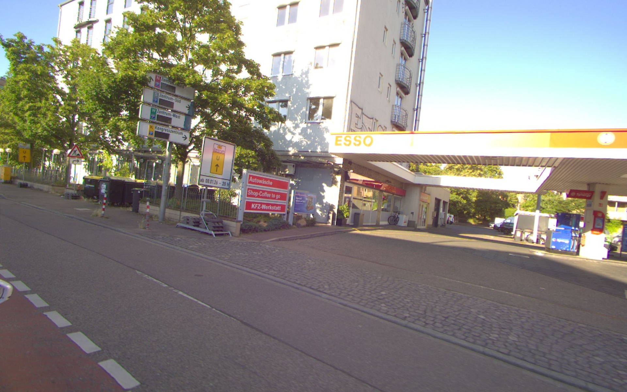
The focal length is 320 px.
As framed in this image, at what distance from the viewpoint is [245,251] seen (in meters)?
8.53

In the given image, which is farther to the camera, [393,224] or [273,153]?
[393,224]

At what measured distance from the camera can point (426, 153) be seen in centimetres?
1298

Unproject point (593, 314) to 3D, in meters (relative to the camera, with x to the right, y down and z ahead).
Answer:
(5.12, 1.94, 5.91)

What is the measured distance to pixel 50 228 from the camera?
875cm

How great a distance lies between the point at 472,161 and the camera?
44.4 ft

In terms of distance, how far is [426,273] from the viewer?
8.16 metres

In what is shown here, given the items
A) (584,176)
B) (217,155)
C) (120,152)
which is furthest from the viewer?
(120,152)

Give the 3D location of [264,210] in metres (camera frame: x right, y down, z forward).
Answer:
(-1.93, 0.21, 12.18)

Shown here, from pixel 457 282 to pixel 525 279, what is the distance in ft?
7.93

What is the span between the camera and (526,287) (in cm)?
759

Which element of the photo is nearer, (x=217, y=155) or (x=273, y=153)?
(x=217, y=155)

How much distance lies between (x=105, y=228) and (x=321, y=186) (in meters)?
10.1

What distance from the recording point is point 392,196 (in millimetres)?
24297

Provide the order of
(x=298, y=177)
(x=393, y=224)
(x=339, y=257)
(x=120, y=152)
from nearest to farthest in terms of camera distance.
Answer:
(x=339, y=257)
(x=298, y=177)
(x=393, y=224)
(x=120, y=152)

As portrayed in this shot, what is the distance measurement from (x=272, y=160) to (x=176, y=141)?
4489 mm

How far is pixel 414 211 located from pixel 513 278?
1820cm

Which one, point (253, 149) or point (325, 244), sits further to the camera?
point (253, 149)

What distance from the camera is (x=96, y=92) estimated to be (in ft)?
38.1

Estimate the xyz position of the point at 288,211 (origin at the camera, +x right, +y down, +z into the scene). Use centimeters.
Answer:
(-122, 32, 1499)

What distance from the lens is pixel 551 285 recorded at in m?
8.01

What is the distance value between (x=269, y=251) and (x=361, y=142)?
7.61m

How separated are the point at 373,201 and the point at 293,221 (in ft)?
29.1
